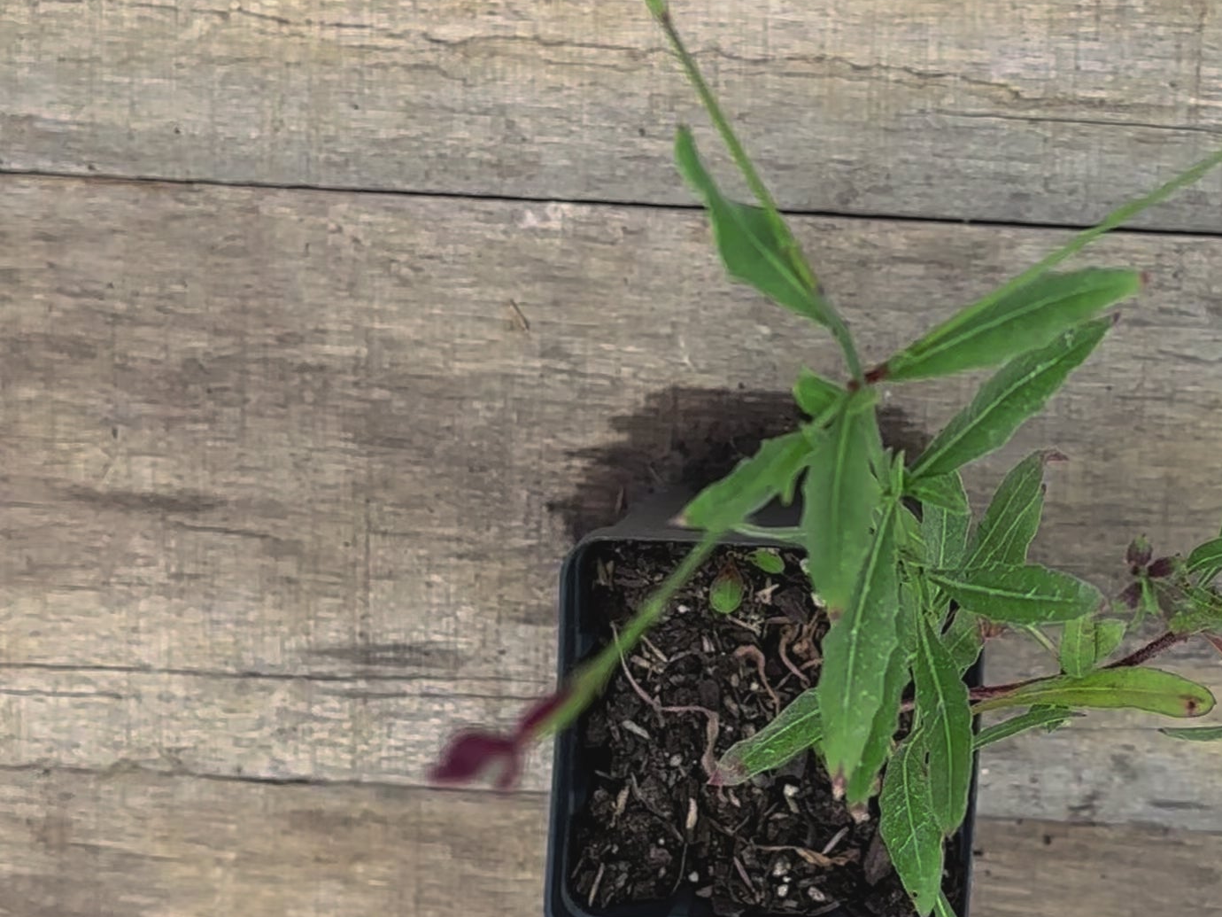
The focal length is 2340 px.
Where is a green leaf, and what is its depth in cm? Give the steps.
Pixel: (862, 654)
Edges: (836, 776), (892, 507)
Span in pixels = √((892 − 836)² + (776 − 507)²) = 275 px
Actual span ≈ 4.3 cm
Distance from the camera = focal length × actual span ÷ span in pixels = 2340 × 4.3 ÷ 275 = 36.6 cm
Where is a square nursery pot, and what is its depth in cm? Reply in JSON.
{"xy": [686, 905], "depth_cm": 47.3}
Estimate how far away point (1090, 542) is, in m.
0.518
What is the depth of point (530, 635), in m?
0.521
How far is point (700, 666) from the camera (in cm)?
47.8
